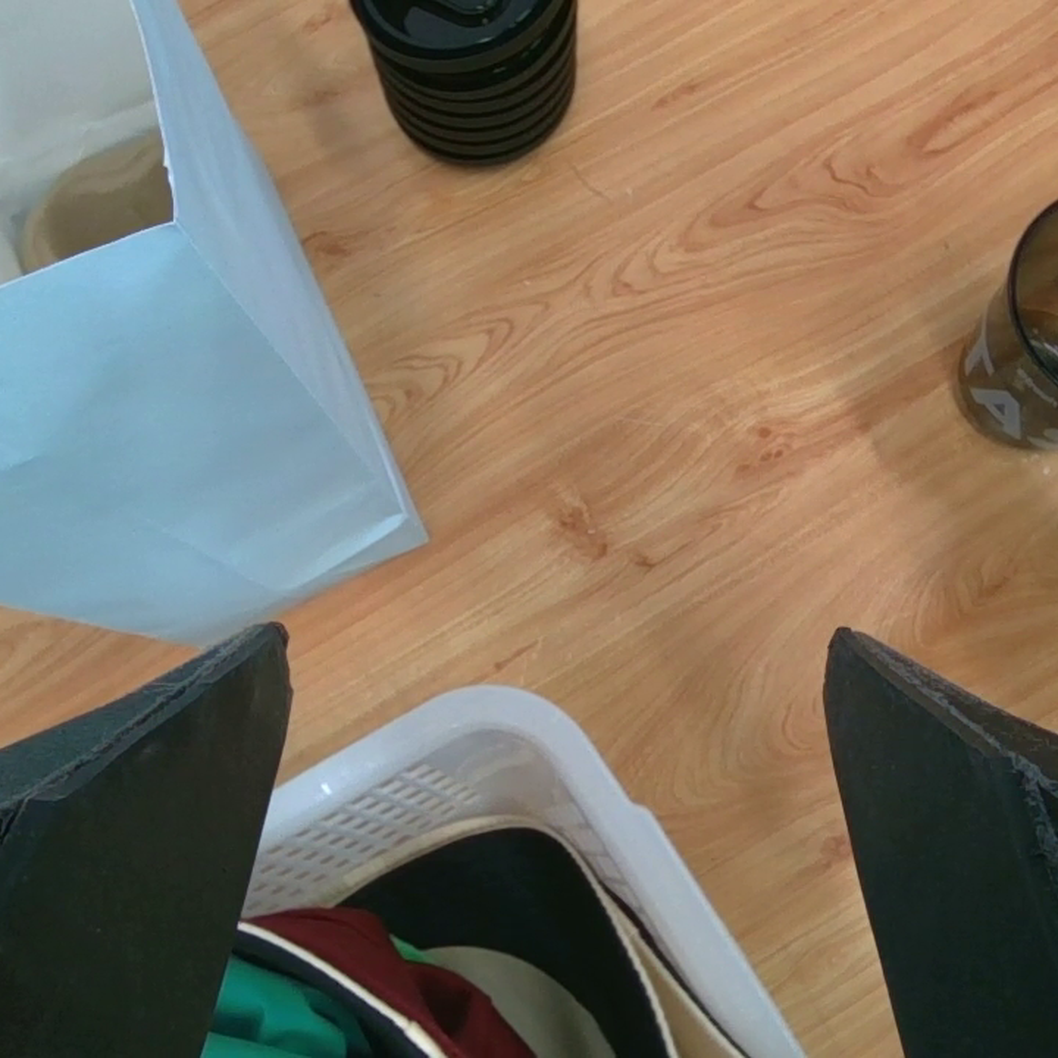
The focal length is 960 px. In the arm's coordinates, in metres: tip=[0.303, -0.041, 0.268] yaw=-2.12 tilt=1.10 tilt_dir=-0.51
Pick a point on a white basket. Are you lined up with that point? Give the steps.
White basket: at (484, 754)
Spot straight below the gripper: (600, 723)
Error right in the picture ≈ -0.037 m
Error up in the picture ≈ -0.014 m
Picture right, in the arm's axes = (cos(yaw), sin(yaw)) = (cos(-2.12), sin(-2.12)) = (-0.522, -0.853)
Picture up, in the arm's axes = (-sin(yaw), cos(yaw)) = (0.853, -0.522)
Move = error right × picture right + error up × picture up = -0.037 × (-0.522, -0.853) + (-0.014) × (0.853, -0.522) = (0.007, 0.039) m
Goal = tip + move = (0.303, -0.041) + (0.007, 0.039) = (0.310, -0.002) m
Length of the move = √(0.007² + 0.039²) = 0.040 m
Lined up (within 0.02 m)? 0.040 ≥ 0.02, so no
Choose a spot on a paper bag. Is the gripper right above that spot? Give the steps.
Paper bag: at (72, 438)
Spot straight below the gripper: (600, 723)
Error right in the picture ≈ -0.108 m
Error up in the picture ≈ 0.051 m
Picture right, in the arm's axes = (cos(yaw), sin(yaw)) = (cos(-2.12), sin(-2.12)) = (-0.522, -0.853)
Picture up, in the arm's axes = (-sin(yaw), cos(yaw)) = (0.853, -0.522)
Move = error right × picture right + error up × picture up = -0.108 × (-0.522, -0.853) + 0.051 × (0.853, -0.522) = (0.100, 0.066) m
Goal = tip + move = (0.303, -0.041) + (0.100, 0.066) = (0.403, 0.025) m
Length of the move = √(0.100² + 0.066²) = 0.120 m
Lined up (within 0.02 m)? 0.120 ≥ 0.02, so no
